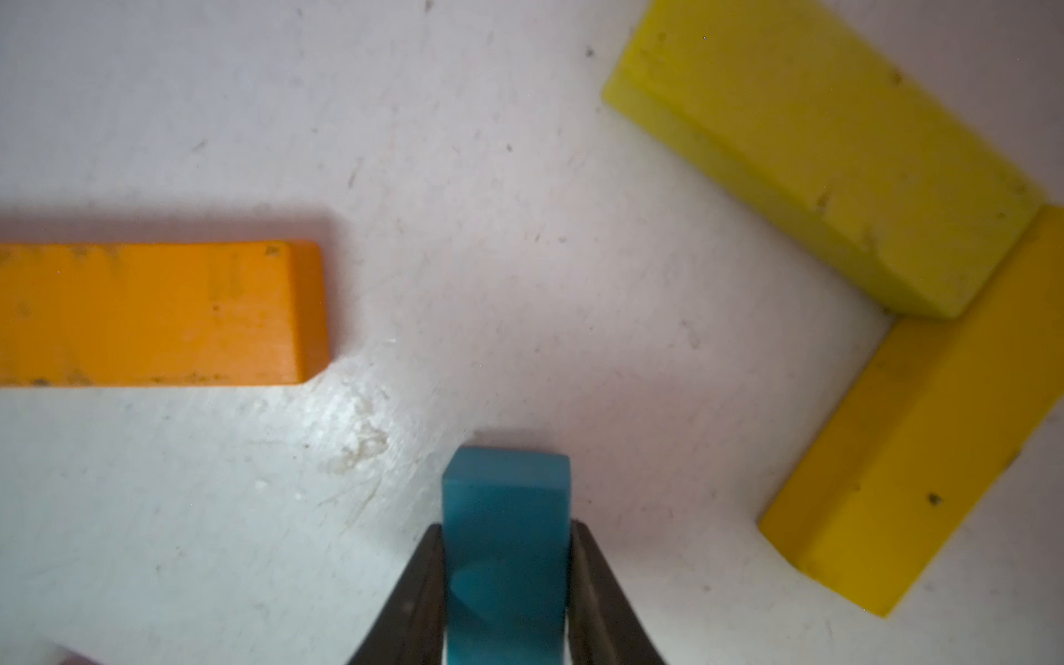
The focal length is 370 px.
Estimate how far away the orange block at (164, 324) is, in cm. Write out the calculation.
Physical size: about 2.7 cm
Edges: (163, 244), (165, 385)
Size in pixels = sqrt((165 - 163)^2 + (385 - 244)^2) = 141 px
Distance = focal length * physical size / size in pixels = 370 * 2.7 / 141 = 7.1 cm
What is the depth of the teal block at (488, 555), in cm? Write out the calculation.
Physical size: about 2.7 cm
Edges: (445, 555), (568, 555)
Size in pixels = 568 - 445 = 123 px
Distance = focal length * physical size / size in pixels = 370 * 2.7 / 123 = 8.1 cm
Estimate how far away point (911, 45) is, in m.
0.085
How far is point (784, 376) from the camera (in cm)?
9.6
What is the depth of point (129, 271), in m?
0.073
